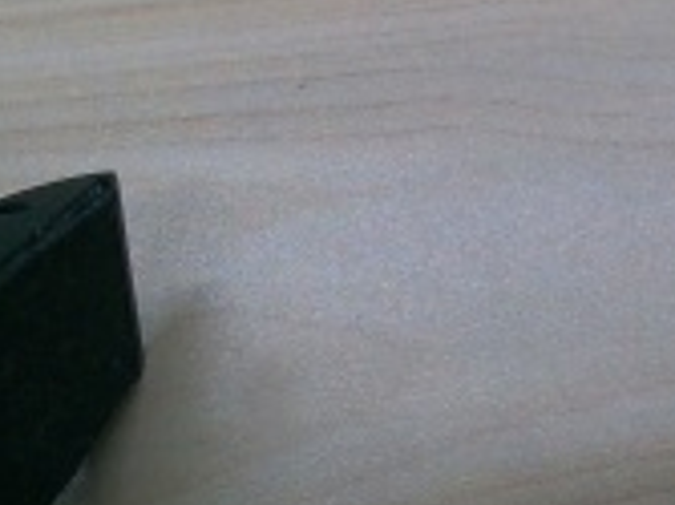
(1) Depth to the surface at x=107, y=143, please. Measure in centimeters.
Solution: 11.8 centimeters
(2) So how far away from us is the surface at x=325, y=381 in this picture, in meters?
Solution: 0.102 meters
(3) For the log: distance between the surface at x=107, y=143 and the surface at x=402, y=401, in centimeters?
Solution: 5.1 centimeters
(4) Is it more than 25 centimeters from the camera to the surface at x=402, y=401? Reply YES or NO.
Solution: NO
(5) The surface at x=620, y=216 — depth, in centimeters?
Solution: 10.4 centimeters
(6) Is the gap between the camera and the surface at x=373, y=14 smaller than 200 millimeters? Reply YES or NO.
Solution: YES
